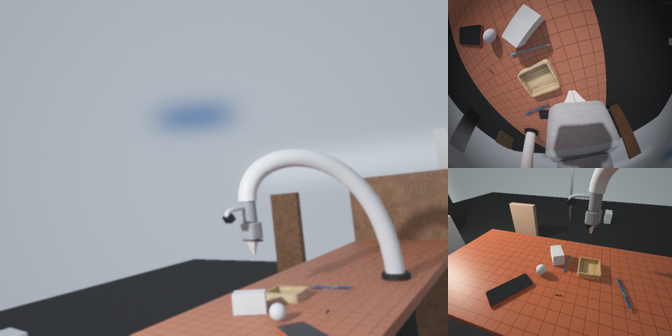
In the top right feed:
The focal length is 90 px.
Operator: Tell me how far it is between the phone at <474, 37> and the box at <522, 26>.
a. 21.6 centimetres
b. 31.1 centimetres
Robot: a
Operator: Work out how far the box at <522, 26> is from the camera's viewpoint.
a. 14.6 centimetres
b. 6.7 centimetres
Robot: a
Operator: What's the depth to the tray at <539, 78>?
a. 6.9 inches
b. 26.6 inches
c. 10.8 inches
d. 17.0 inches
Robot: c
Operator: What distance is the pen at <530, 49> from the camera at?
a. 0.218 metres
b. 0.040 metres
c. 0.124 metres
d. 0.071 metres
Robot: a
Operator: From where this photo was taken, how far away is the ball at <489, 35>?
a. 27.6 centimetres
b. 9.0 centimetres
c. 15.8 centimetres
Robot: c
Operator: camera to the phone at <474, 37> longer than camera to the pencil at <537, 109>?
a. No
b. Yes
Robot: a
